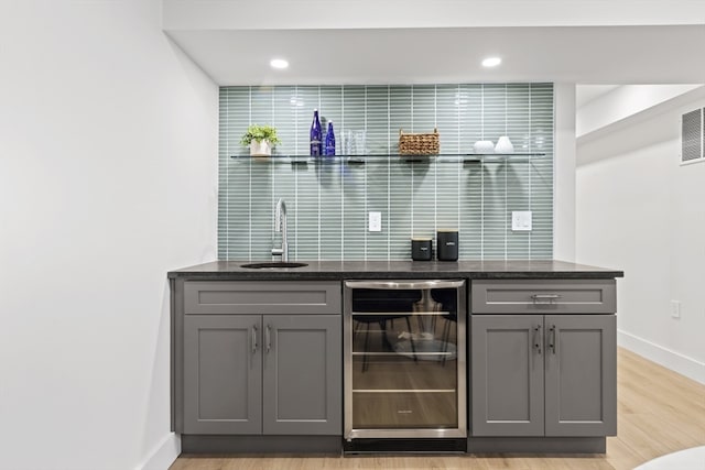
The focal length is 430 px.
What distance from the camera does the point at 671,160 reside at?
11.9ft

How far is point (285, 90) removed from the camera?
9.38 feet

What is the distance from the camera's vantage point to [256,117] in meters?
2.87

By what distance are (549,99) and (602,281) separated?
1295 millimetres

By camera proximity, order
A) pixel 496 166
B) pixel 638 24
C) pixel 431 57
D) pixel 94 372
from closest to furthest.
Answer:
pixel 94 372 → pixel 638 24 → pixel 431 57 → pixel 496 166

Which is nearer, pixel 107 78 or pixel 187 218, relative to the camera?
pixel 107 78

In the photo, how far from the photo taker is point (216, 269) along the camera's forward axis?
90.3 inches

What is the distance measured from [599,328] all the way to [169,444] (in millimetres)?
2190

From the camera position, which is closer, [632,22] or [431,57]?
[632,22]

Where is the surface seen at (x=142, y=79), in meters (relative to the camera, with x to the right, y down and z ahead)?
(-0.91, -0.67, 1.89)

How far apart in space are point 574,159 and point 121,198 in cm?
263

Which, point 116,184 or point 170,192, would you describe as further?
point 170,192

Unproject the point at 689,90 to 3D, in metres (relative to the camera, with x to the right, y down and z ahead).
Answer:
(2.44, -1.04, 3.14)

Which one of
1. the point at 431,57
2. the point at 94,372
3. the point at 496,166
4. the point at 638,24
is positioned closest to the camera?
the point at 94,372

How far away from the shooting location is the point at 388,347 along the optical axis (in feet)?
7.20

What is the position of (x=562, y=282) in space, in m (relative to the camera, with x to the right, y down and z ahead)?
(1.04, 0.24, 2.16)

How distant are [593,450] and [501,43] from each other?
6.99ft

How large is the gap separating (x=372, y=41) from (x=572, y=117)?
1464mm

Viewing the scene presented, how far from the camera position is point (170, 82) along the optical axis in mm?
2160

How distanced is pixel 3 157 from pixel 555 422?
8.06 ft

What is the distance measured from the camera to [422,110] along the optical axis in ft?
9.36

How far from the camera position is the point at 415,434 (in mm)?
2207

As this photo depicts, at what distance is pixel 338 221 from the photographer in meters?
2.86
